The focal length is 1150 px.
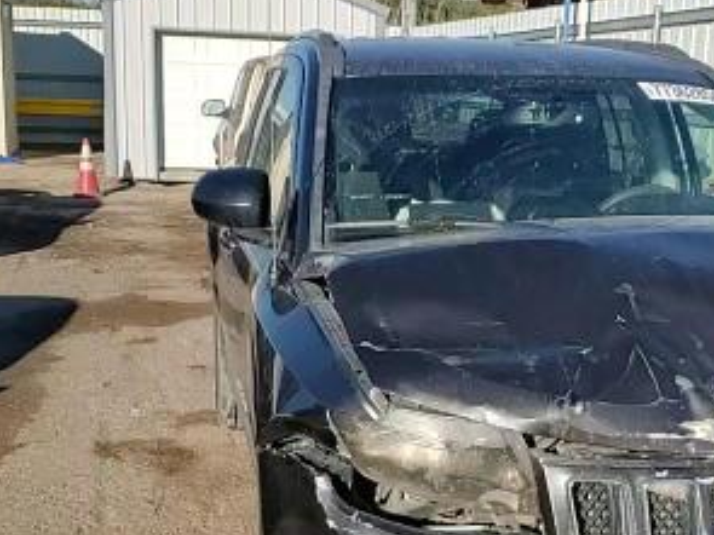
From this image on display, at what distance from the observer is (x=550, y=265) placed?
2.73 meters

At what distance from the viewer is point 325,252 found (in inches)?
124

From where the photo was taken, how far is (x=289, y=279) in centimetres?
314

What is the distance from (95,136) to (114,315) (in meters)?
18.7

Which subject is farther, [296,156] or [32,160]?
[32,160]

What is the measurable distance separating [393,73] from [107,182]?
15.8 m

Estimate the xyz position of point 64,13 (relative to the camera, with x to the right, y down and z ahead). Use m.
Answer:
(-6.60, -5.71, 27.19)

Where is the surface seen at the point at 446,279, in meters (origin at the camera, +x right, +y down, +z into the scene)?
(0.21, 0.03, 2.67)

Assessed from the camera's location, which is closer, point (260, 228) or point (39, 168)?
point (260, 228)

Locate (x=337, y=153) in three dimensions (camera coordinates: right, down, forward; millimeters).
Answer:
(-56, -345, 3574)

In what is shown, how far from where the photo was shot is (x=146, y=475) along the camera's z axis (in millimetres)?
5306

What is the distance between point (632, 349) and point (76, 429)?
166 inches

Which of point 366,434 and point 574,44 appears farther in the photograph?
point 574,44

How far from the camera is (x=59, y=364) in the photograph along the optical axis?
742cm

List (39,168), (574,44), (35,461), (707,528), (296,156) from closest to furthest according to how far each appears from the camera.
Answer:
1. (707,528)
2. (296,156)
3. (574,44)
4. (35,461)
5. (39,168)

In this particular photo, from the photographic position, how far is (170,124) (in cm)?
1963

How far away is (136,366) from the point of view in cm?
741

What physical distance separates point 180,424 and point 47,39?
2264 centimetres

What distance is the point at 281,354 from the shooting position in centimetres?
275

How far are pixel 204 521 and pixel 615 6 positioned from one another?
10.4 m

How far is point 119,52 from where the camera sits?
1914 centimetres

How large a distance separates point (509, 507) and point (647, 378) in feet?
1.26

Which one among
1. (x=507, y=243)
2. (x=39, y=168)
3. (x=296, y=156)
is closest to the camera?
(x=507, y=243)
